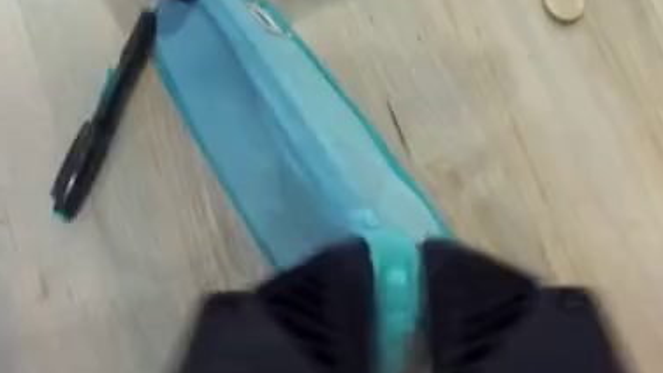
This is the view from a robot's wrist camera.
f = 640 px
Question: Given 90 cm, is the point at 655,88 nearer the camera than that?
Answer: yep

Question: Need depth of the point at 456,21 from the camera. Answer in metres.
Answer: I'd estimate 0.394 m.

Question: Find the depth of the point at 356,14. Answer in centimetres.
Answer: 39.8 cm.

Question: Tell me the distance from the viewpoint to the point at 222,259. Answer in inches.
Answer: Looks like 14.1 in.

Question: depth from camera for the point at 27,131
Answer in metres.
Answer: I'd estimate 0.383 m.

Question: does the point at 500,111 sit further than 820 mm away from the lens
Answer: nope

